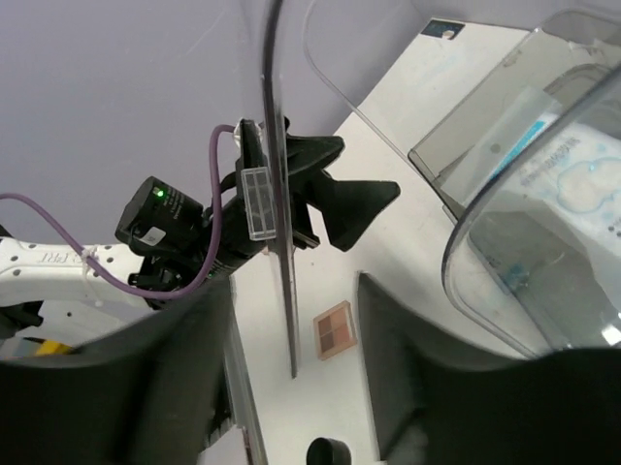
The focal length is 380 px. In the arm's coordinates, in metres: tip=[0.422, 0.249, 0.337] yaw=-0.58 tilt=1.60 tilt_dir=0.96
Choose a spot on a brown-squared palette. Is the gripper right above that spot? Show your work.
Brown-squared palette: at (335, 334)
Going straight down, the gripper lands at: (551, 435)
Error right in the image ~ -0.231 m
Error up in the image ~ 0.174 m
Image right, in the arm's axes = (cos(yaw), sin(yaw)) = (cos(-0.58), sin(-0.58)) = (0.836, -0.548)
Image up, in the arm's axes = (-sin(yaw), cos(yaw)) = (0.548, 0.836)
Move = error right * image right + error up * image up = -0.231 * (0.836, -0.548) + 0.174 * (0.548, 0.836) = (-0.098, 0.272) m
Goal = tip + move = (0.422, 0.249) + (-0.098, 0.272) = (0.324, 0.521) m
Distance to move = sqrt((-0.098)**2 + 0.272**2) = 0.289 m
Lined up (within 0.02 m)? 0.289 >= 0.02, so no
